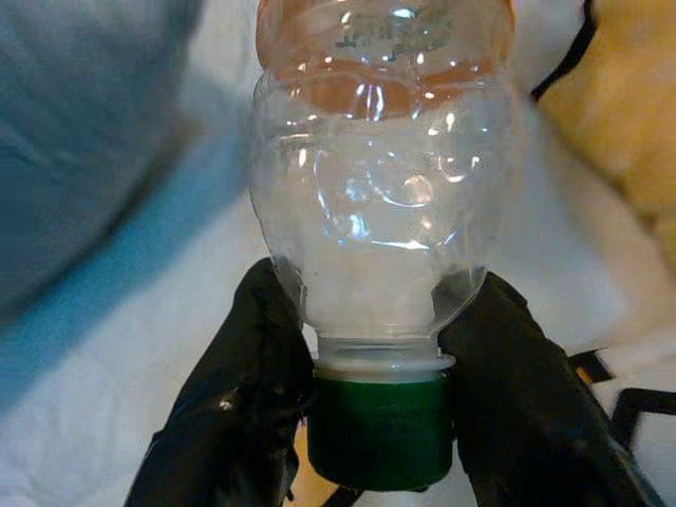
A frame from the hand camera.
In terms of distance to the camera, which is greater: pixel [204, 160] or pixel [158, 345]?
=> pixel [204, 160]
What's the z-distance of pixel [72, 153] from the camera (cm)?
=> 17.9
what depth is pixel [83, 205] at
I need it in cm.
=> 20.9
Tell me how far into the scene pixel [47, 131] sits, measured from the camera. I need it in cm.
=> 16.6
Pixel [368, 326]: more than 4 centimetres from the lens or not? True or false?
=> True
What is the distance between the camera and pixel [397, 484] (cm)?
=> 6.9
